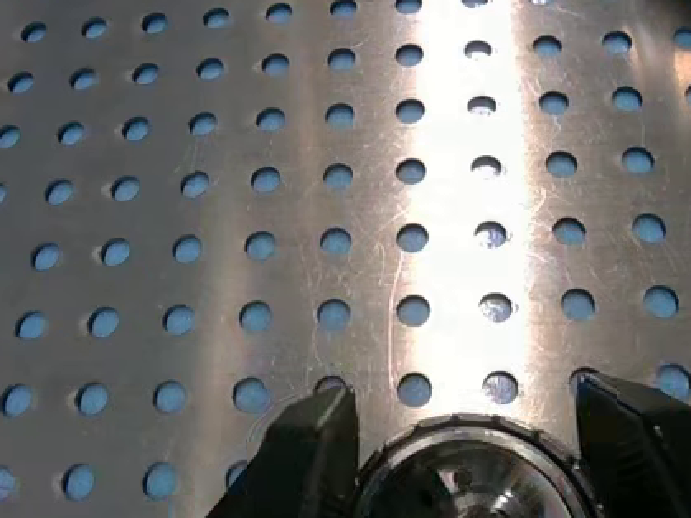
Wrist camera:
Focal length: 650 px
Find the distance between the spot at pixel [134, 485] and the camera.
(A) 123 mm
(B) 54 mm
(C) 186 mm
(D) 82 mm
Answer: (A) 123 mm
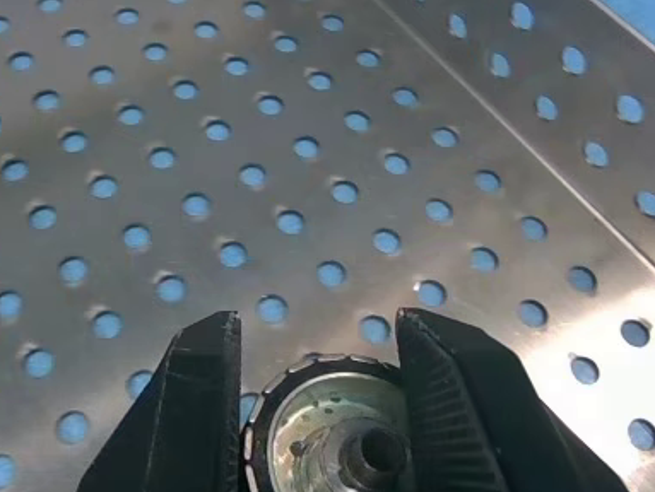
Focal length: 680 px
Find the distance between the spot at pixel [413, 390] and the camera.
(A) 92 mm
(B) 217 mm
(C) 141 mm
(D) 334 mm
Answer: (A) 92 mm
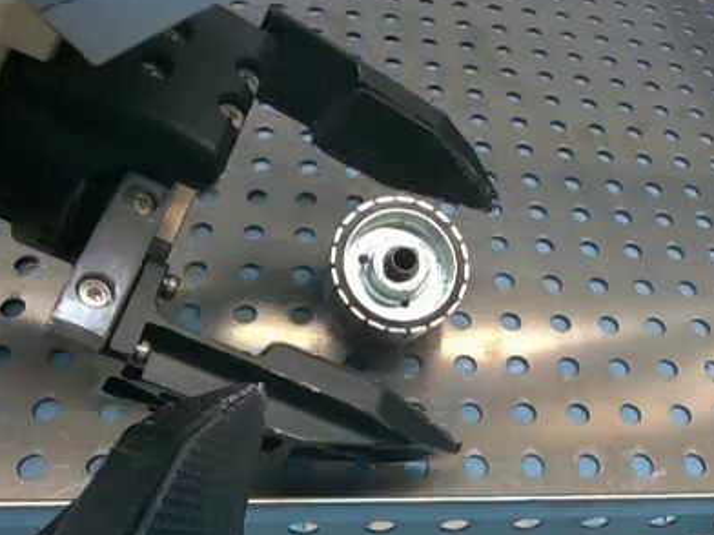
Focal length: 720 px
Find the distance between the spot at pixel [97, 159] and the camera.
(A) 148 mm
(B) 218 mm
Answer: (A) 148 mm
